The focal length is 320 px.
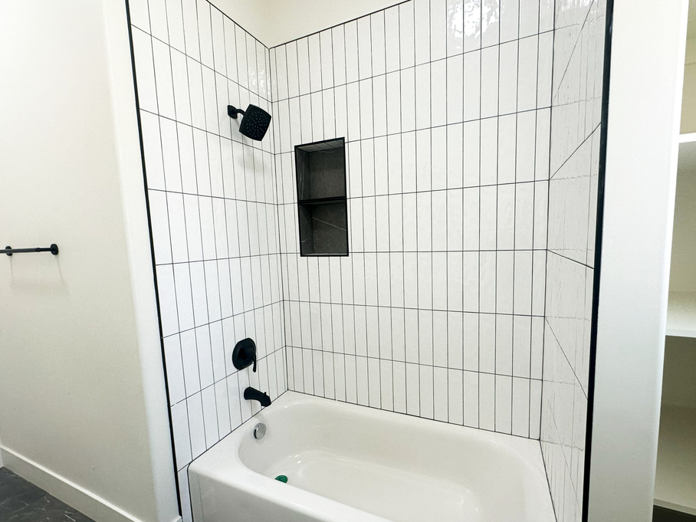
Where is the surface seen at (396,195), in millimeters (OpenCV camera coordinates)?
(235, -307, 1528)

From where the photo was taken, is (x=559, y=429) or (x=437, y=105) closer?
(x=559, y=429)

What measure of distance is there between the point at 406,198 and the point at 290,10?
3.84 ft

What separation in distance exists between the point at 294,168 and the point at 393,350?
1.10 m

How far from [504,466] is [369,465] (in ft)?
2.20

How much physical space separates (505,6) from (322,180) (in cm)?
108

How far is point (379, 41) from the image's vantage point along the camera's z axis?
1507 millimetres

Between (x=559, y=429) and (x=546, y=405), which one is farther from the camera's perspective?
(x=546, y=405)

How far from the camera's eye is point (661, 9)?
52 cm

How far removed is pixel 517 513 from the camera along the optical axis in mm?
1128

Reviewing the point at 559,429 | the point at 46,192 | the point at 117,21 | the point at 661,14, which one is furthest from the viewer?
the point at 46,192

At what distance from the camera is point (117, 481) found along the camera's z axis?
132 centimetres

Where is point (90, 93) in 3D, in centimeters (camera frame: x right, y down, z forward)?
(-86, -56, 114)

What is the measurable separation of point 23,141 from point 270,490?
1.67 m

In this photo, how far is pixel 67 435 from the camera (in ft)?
4.81

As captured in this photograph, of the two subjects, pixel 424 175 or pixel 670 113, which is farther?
pixel 424 175

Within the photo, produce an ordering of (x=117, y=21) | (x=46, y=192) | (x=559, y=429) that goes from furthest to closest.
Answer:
(x=46, y=192) > (x=117, y=21) > (x=559, y=429)

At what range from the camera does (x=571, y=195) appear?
0.84 meters

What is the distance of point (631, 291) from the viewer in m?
0.57

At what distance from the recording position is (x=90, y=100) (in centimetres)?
114

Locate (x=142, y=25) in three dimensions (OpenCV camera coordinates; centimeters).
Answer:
(-71, -82, 118)

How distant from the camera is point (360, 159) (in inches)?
62.9

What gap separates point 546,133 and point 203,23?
1481 mm
